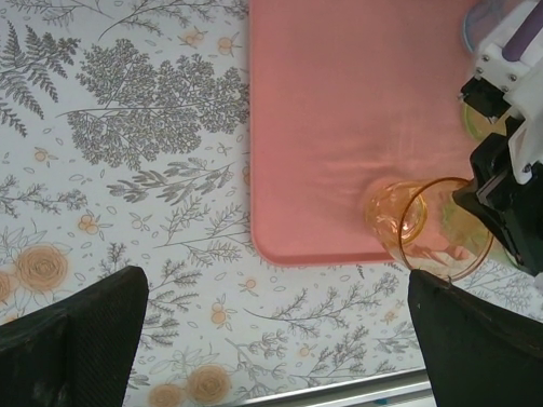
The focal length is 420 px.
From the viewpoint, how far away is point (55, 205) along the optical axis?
0.352 meters

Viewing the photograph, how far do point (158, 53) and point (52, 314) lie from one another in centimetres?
31.3

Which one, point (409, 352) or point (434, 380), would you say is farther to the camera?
point (409, 352)

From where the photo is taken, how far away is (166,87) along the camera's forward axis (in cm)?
36.9

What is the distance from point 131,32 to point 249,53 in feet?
0.331

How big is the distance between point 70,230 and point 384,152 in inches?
11.68

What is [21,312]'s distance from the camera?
35.0cm

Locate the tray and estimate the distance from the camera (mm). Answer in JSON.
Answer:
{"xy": [341, 93], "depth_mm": 403}

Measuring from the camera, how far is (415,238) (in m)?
0.405

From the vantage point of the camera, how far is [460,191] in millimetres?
334

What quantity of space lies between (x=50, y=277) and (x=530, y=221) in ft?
1.177

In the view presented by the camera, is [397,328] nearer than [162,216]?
No

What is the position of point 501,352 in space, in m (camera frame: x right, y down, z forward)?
(0.047, 0.030, 0.084)

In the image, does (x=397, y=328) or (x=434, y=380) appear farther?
(x=397, y=328)

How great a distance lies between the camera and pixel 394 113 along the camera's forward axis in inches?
16.42

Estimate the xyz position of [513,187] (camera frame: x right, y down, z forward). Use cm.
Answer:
(13.2, -0.9, 23.0)

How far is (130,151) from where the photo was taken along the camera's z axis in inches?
14.34

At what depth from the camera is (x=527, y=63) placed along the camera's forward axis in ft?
0.623
